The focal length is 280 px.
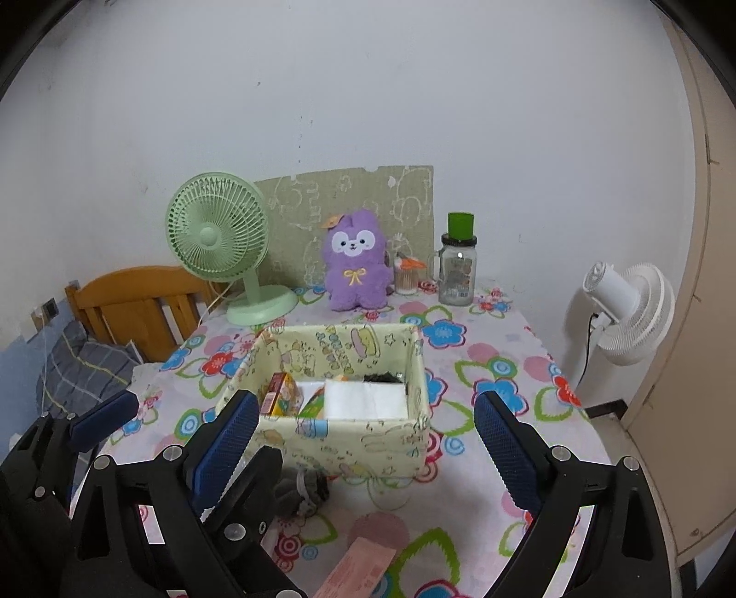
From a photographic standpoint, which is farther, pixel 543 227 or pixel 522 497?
pixel 543 227

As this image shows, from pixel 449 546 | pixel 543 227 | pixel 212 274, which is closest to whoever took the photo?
pixel 449 546

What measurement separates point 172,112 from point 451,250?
80.9 centimetres

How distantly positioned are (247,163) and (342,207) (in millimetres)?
264

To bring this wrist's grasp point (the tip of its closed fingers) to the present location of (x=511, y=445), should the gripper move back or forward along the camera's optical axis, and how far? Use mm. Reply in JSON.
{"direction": "back", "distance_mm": 52}

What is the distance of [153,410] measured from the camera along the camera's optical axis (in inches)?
13.58

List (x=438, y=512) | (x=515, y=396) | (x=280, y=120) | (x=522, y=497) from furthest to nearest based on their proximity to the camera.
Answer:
(x=280, y=120) → (x=515, y=396) → (x=438, y=512) → (x=522, y=497)

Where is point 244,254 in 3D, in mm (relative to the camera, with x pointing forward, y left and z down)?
(469, 218, -109)

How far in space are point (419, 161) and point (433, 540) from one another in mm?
661

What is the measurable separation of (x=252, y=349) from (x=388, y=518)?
23.6cm

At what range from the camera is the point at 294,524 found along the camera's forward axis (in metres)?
0.215

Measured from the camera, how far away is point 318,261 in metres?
0.689

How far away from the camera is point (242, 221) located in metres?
0.429

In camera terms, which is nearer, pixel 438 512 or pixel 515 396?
pixel 438 512

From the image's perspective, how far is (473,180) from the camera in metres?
0.566

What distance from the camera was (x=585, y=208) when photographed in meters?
0.555

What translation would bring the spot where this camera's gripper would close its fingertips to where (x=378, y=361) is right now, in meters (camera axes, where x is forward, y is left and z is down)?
(0.227, -0.015, 0.022)

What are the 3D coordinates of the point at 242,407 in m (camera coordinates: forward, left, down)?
(0.096, 0.047, 0.035)

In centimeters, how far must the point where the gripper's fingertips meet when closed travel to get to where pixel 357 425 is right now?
9.9

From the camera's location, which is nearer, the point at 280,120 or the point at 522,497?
the point at 522,497

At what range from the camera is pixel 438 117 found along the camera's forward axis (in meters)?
0.501

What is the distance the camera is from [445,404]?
343mm

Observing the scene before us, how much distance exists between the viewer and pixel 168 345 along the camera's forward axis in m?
0.824

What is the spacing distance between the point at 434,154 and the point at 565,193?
0.365 m

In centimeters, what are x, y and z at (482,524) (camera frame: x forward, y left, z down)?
(19.7, -11.0, 19.7)

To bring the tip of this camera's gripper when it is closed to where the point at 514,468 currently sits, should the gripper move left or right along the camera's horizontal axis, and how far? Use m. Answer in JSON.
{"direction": "right", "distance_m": 0.047}

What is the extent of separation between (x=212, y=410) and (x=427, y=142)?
65.8 cm
